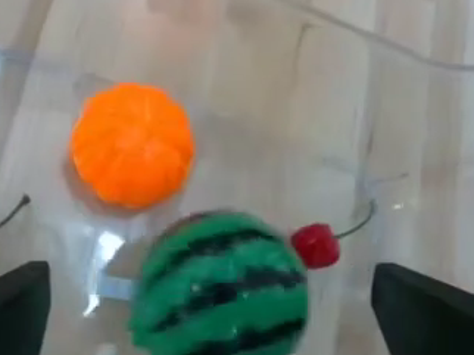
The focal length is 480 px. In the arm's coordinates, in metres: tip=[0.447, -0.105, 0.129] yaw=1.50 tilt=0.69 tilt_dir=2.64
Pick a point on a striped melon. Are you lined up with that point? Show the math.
Striped melon: at (221, 295)
Going straight down, the gripper lands at: (131, 306)
Gap right in the image ≈ 0.025 m
Gap up in the image ≈ 0.003 m
Image right, in the arm's axes = (cos(yaw), sin(yaw)) = (cos(1.50), sin(1.50)) = (0.071, 0.997)
Image up, in the arm's axes = (-sin(yaw), cos(yaw)) = (-0.997, 0.071)
Move = gap right × image right + gap up × image up = 0.025 × (0.071, 0.997) + 0.003 × (-0.997, 0.071) = (-0.001, 0.025) m
New position = tip + move = (0.447, -0.105) + (-0.001, 0.025) = (0.446, -0.080) m
Length of the move = √((-0.001)² + 0.025²) = 0.025 m
Lined up (within 0.02 m)? 0.025 ≥ 0.02, so no
